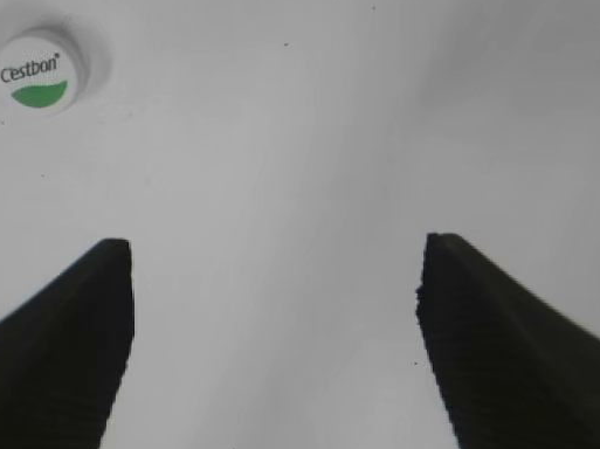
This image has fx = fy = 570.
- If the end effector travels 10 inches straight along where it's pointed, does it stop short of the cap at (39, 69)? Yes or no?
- No
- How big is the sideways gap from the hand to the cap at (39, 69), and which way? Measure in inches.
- Left: 3 inches
